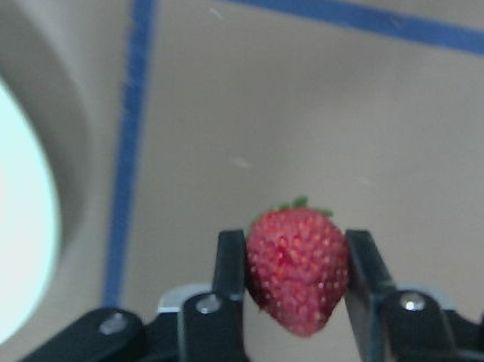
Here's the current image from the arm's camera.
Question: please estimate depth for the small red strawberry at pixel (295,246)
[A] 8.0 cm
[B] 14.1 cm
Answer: B

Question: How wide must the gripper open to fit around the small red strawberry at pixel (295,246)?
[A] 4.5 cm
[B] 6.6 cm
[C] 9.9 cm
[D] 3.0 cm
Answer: D

